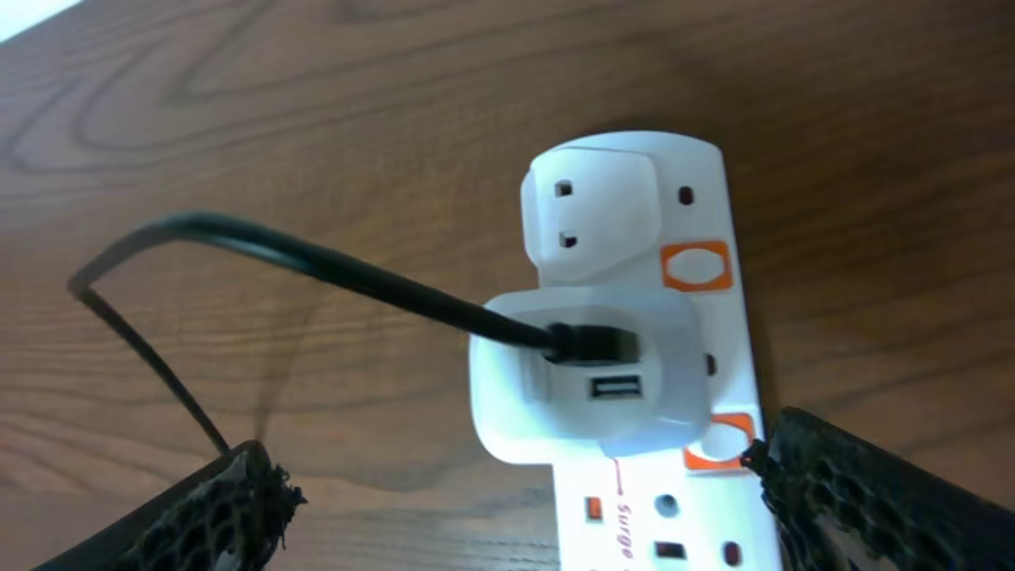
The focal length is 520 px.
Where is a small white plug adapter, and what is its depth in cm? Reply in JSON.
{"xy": [559, 413], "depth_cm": 14.0}
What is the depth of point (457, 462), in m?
0.213
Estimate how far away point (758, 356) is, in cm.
17.4
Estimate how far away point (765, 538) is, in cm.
14.9
